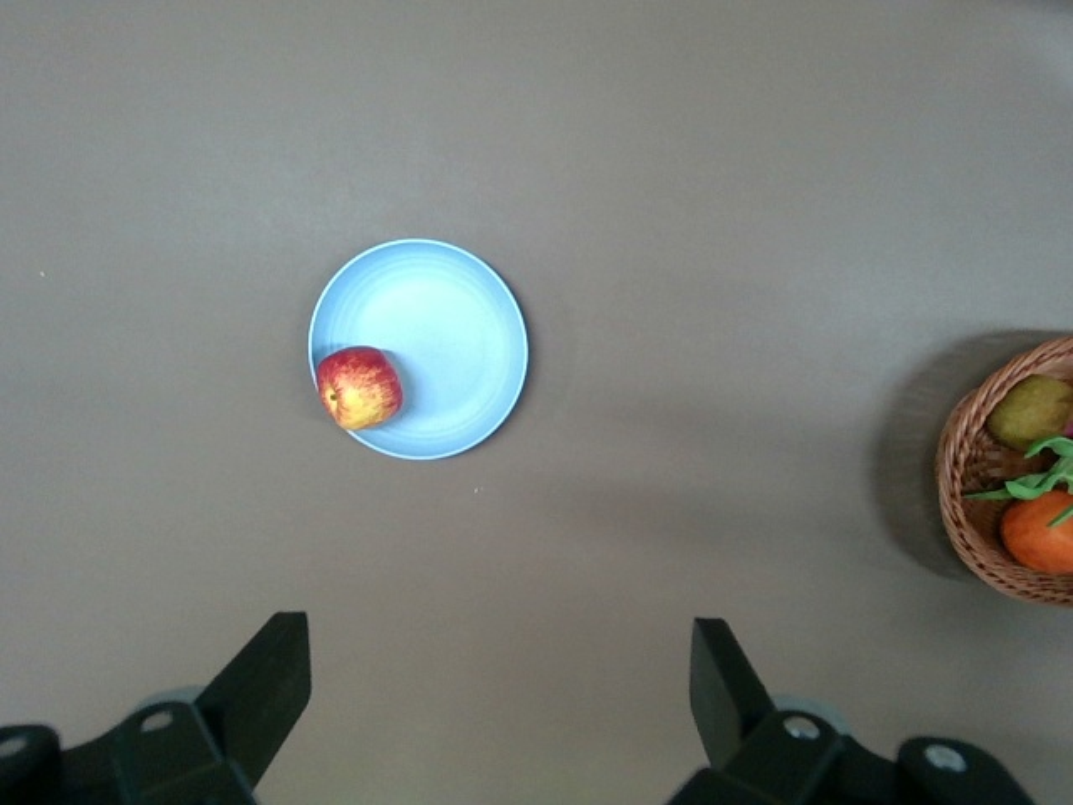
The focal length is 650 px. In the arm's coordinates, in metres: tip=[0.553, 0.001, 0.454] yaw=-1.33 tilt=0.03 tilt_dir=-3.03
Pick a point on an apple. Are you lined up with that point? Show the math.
Apple: at (359, 386)
Spot straight below the gripper: (533, 421)
Offset right in the picture ≈ -0.144 m
Offset up in the picture ≈ 0.041 m
Picture right, in the arm's axes = (cos(yaw), sin(yaw)) = (cos(-1.33), sin(-1.33)) = (0.238, -0.971)
Picture up, in the arm's axes = (-sin(yaw), cos(yaw)) = (0.971, 0.238)
Move = offset right × picture right + offset up × picture up = -0.144 × (0.238, -0.971) + 0.041 × (0.971, 0.238) = (0.006, 0.150) m
Target = tip + move = (0.553, 0.001) + (0.006, 0.150) = (0.559, 0.151) m
Distance to move = √(0.006² + 0.150²) = 0.150 m
Lined up (within 0.02 m)? 0.150 ≥ 0.02, so no
